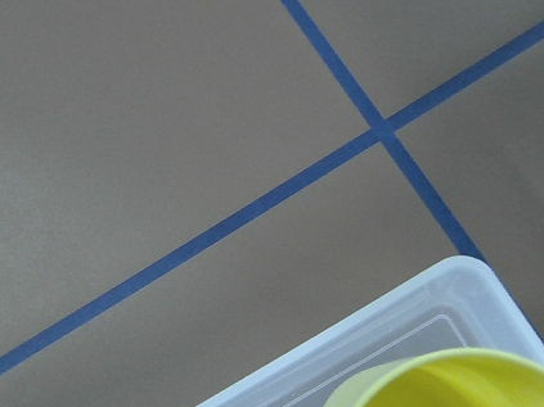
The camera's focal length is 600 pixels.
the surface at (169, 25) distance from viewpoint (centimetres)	42.0
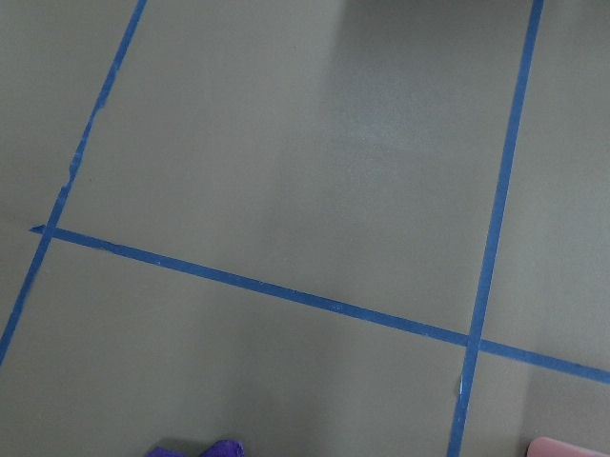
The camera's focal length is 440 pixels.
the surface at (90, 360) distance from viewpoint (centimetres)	38.4
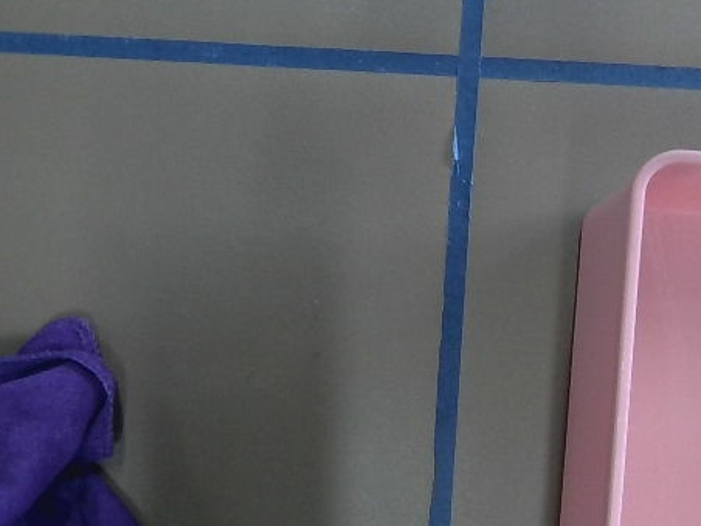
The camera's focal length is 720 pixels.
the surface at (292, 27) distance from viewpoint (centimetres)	33.5
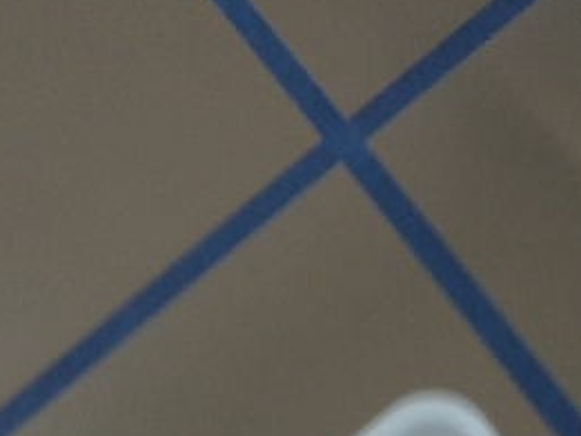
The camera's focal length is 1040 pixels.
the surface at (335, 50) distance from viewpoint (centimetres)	35.4
